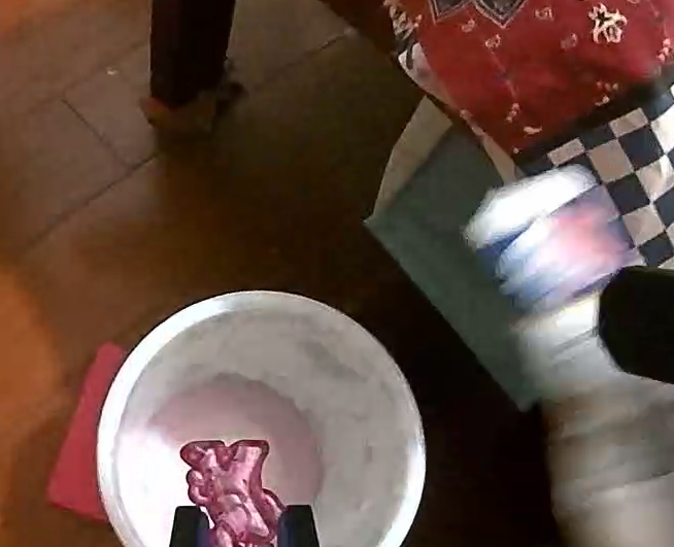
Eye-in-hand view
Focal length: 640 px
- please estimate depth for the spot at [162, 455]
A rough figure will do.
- 449 mm
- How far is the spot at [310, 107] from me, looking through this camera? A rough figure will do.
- 660 mm
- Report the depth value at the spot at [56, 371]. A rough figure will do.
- 494 mm
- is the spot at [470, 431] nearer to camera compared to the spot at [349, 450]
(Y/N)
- N
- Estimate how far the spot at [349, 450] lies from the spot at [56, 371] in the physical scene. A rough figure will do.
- 258 mm
